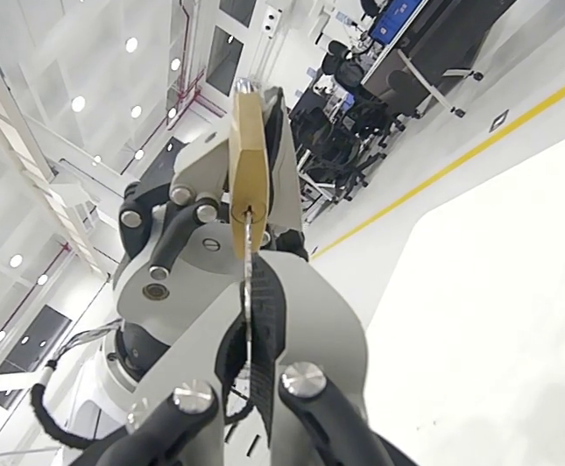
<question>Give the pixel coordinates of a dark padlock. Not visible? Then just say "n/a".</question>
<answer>n/a</answer>
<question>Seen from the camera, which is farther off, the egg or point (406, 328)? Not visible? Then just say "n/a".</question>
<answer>n/a</answer>
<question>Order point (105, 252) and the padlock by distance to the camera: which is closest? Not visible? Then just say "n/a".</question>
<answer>The padlock</answer>
